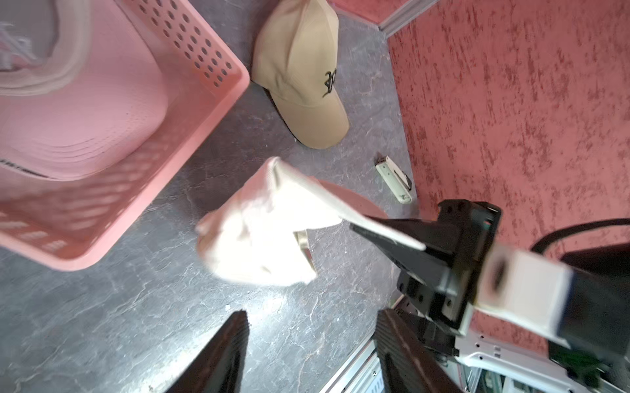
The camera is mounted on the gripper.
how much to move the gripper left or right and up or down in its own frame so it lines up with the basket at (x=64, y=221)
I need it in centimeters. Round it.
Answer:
In the end effector's frame, pointing the fingers straight at the basket at (x=64, y=221) calls for a shift of 25 cm left and 3 cm down.
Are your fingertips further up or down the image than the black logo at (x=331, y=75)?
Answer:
The fingertips are further down in the image.
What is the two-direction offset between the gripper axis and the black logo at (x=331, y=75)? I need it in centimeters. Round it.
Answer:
The gripper should go 3 cm right and 9 cm up.
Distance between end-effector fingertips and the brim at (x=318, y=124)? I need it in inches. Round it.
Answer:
Around 15 in to the brim at (x=318, y=124).
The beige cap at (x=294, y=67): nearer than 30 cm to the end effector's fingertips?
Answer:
Nope.
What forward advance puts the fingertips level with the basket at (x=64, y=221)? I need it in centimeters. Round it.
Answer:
12 cm.
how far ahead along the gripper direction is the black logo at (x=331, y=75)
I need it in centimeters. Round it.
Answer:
Something like 38 cm.
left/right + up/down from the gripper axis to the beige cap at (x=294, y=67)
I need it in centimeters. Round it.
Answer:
The alignment correction needed for the beige cap at (x=294, y=67) in the tool frame is 3 cm left and 10 cm up.
